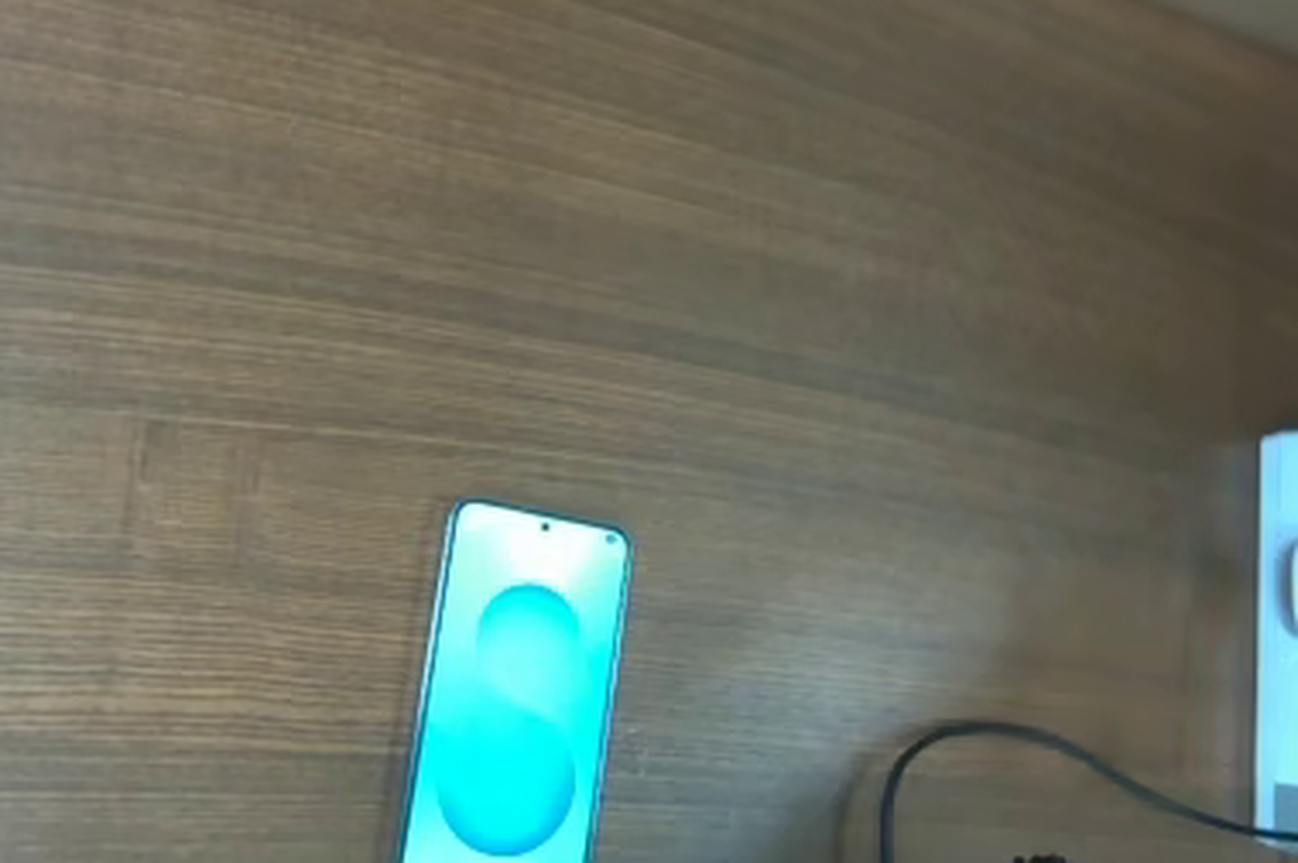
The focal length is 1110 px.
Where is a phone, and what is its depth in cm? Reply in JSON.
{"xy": [535, 566], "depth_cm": 39.8}
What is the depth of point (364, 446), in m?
0.39
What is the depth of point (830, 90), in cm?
47.9
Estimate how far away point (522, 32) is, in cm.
42.6
